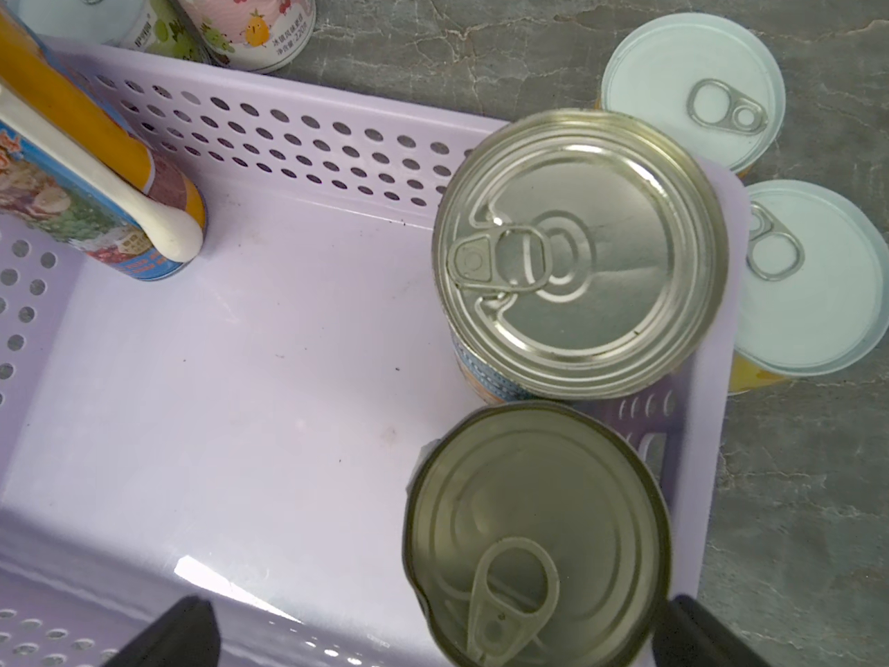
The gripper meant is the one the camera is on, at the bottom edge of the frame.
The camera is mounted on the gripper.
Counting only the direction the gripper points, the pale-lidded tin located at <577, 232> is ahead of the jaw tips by 0.08 m.
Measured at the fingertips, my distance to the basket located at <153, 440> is 0.22 m.
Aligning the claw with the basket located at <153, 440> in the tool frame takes 0.15 m to the left and 0.06 m down.
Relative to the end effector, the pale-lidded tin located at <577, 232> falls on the right.
